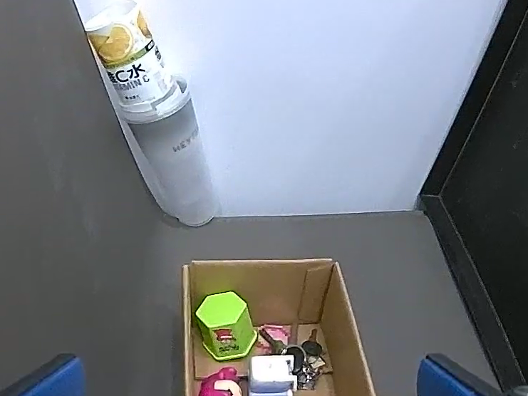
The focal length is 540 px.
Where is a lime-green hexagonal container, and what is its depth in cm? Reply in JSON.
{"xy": [222, 323], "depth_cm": 52.1}
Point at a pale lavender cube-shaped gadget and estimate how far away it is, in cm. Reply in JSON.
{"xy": [271, 391], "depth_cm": 48.7}
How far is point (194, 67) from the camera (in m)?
0.590
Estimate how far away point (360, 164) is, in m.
0.700
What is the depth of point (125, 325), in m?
0.510
